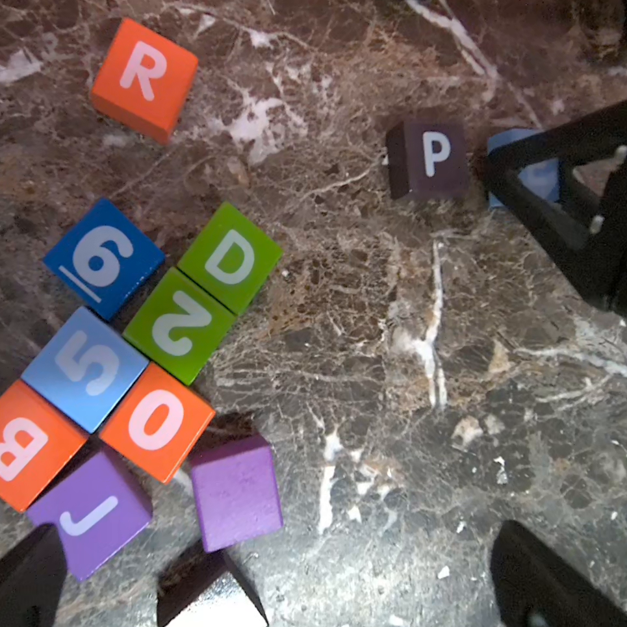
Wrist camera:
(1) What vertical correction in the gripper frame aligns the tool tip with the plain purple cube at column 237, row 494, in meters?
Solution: Down 0.045 m.
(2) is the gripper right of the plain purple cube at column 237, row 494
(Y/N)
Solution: Y.
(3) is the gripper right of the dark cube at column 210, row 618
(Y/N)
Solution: Y.
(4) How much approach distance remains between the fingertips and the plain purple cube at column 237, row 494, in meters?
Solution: 0.051 m.
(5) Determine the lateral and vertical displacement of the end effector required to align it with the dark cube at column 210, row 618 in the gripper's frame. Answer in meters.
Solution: Left 0.023 m, down 0.078 m.
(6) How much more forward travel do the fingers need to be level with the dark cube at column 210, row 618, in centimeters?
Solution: 2.9 cm.
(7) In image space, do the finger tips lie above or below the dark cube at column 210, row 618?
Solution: Above.
